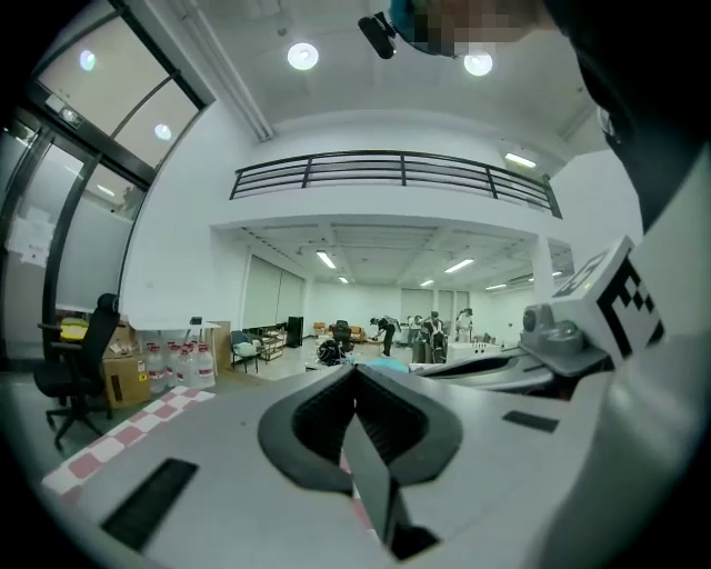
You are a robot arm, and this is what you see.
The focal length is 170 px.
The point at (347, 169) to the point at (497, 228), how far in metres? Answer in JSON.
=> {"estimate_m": 2.39}
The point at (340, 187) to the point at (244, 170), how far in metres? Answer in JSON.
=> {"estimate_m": 2.23}
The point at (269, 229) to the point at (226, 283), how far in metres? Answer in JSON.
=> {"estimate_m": 1.39}
